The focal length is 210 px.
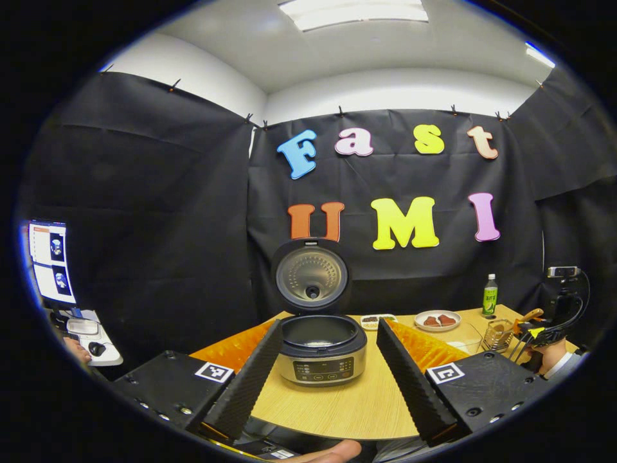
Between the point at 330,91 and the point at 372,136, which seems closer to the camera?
the point at 372,136

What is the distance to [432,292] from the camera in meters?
0.856

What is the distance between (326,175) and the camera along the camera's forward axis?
114.1cm

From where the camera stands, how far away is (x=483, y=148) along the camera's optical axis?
0.809 metres

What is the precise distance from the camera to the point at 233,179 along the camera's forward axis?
3.790ft

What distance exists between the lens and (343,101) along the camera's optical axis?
5.204 ft

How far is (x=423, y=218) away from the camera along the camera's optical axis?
93.6 centimetres

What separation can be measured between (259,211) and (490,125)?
1.711 meters

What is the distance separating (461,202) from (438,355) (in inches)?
43.77

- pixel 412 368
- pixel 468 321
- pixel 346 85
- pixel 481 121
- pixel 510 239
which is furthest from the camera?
pixel 346 85

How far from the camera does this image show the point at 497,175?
2.484 feet

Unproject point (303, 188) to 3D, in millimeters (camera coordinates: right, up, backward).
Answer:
(-36, 288, -1178)

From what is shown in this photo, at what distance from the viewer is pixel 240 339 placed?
114 mm

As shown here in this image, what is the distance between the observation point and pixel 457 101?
913mm

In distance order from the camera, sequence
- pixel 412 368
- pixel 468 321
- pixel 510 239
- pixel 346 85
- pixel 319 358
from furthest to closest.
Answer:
1. pixel 346 85
2. pixel 510 239
3. pixel 468 321
4. pixel 319 358
5. pixel 412 368

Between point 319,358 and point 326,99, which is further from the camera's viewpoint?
point 326,99

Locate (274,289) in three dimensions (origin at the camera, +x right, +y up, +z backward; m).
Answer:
(-0.099, -0.181, -0.542)

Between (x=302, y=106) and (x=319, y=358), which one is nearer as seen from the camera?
(x=319, y=358)

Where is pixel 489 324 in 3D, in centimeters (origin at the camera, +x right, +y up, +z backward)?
(51.3, -31.6, -36.0)

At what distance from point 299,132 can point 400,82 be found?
1.066 m

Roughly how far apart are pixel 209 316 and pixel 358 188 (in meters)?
1.130

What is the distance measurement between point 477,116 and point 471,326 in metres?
1.482

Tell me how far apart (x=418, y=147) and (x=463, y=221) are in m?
0.553
